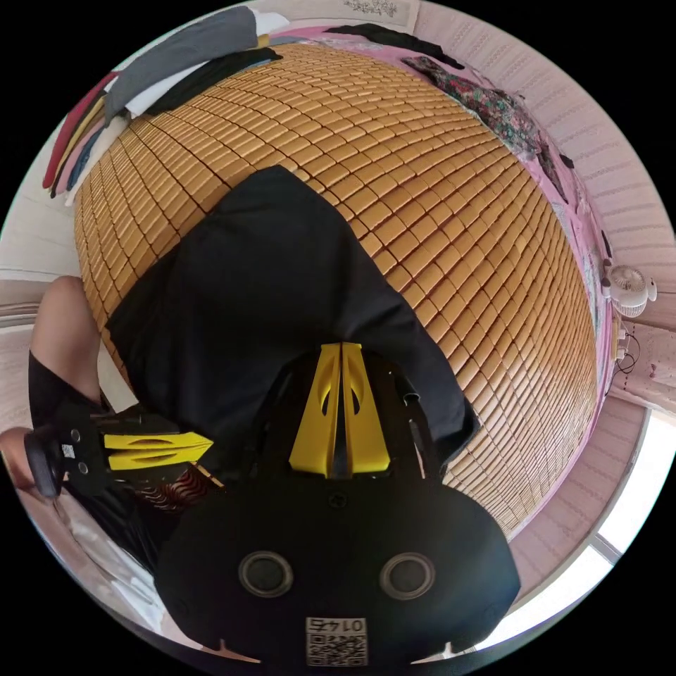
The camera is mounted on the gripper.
Give the depth of pixel 477,440 relative to the camera. 21.9 centimeters
